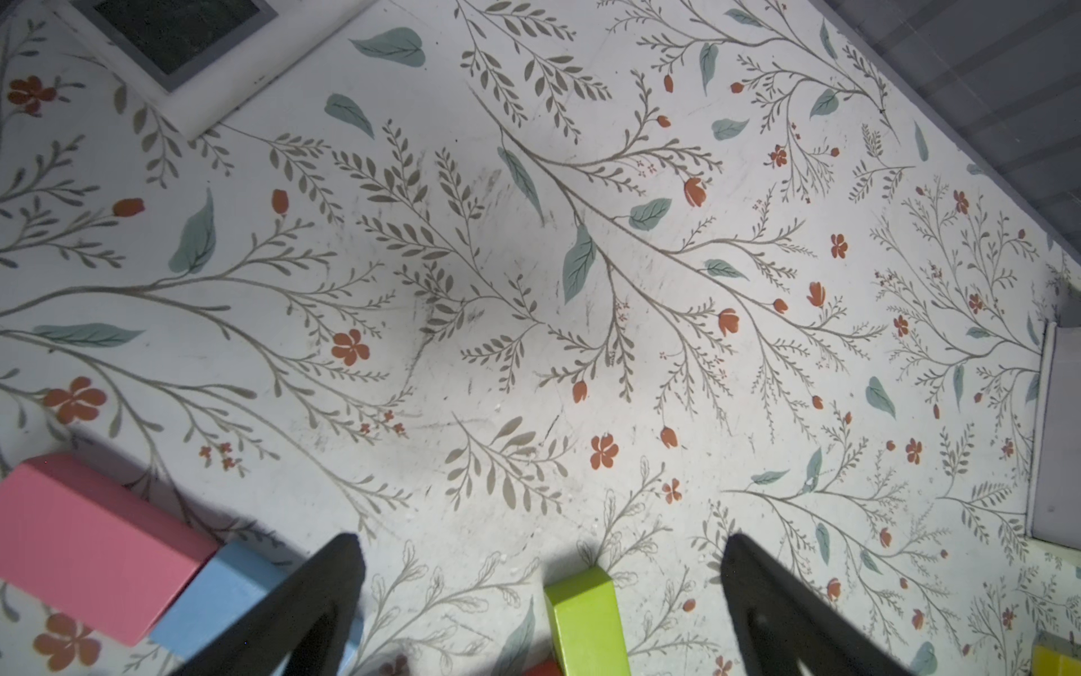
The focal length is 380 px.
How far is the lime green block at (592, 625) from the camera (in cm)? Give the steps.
True span ≈ 3.1 cm
Edges: (552, 633), (619, 620)
Span in pixels = √((619 - 552)² + (633 - 620)²) = 68 px
Depth = focal length × true span / span in pixels = 380 × 3.1 / 68 = 17.3 cm
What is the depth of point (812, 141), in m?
0.257
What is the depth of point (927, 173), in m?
0.291
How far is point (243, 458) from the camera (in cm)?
14.8
